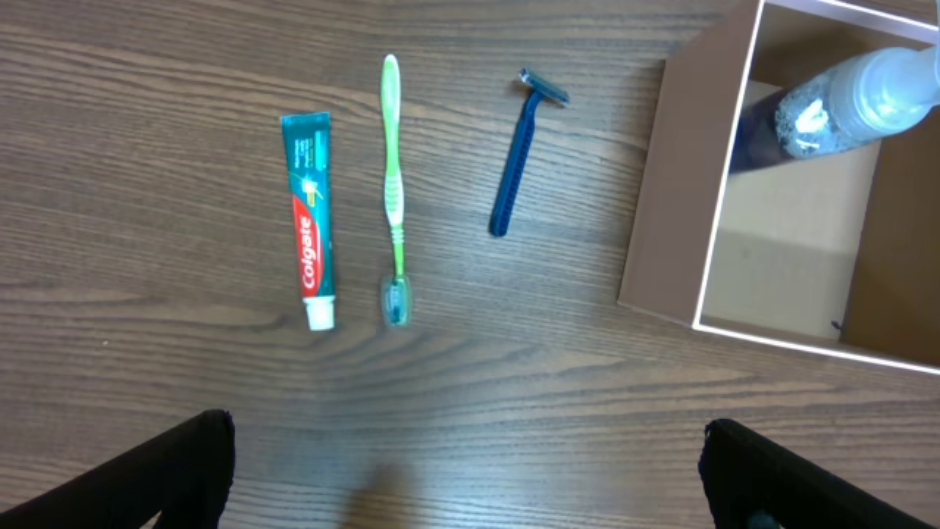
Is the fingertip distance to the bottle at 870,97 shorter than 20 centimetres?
No
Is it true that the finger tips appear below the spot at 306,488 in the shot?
No
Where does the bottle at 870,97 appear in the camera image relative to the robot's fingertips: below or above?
Above
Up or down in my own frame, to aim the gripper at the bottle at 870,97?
Up
